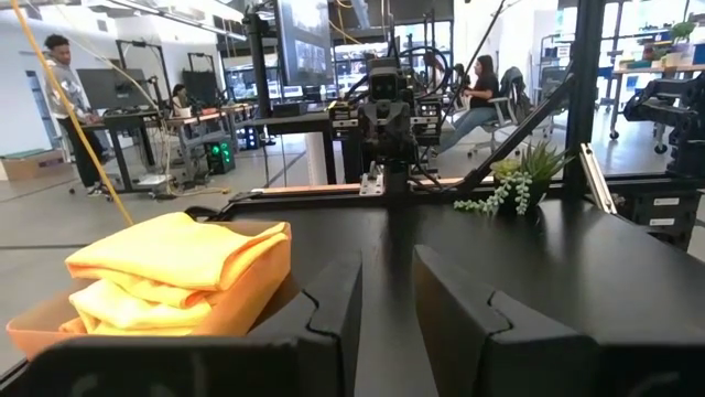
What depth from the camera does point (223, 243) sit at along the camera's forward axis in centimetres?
42.4

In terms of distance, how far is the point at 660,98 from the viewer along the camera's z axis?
838 mm

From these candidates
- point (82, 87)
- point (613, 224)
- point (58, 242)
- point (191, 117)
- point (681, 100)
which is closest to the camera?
point (613, 224)

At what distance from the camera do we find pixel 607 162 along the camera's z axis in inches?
140.46

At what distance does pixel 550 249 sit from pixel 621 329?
6.63 inches

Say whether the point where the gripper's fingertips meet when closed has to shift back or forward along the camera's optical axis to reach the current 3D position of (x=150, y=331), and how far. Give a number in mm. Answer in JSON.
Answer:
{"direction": "forward", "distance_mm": 210}

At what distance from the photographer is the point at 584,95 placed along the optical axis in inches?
25.75

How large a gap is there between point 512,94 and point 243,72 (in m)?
3.565

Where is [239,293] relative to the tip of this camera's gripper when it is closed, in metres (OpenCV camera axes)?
(-0.130, 0.075, 0.257)

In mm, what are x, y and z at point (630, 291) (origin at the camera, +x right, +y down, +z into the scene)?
(302, 98, 387)

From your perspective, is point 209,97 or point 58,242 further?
point 209,97

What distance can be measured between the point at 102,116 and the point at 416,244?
4440mm

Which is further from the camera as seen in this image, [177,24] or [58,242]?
[177,24]

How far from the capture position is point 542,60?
4.096 m

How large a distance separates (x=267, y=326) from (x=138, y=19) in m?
5.846

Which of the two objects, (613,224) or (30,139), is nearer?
(613,224)

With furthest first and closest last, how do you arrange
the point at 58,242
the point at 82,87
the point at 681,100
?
the point at 82,87
the point at 58,242
the point at 681,100

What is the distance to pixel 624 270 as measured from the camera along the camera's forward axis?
0.429m

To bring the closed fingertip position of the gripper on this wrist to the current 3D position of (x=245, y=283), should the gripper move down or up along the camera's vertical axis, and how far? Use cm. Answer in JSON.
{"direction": "down", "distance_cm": 6.7}

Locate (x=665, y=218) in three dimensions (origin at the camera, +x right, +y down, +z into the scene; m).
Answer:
(0.621, 0.033, 0.706)

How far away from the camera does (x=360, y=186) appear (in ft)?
2.639

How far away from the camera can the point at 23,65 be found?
4.686m

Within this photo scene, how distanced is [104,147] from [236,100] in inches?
69.56

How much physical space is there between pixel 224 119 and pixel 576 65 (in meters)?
5.113

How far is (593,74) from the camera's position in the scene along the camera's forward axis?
2.089 feet

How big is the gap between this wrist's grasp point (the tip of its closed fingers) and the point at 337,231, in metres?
0.517

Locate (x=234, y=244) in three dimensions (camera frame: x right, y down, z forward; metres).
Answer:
(-0.144, 0.049, 0.423)
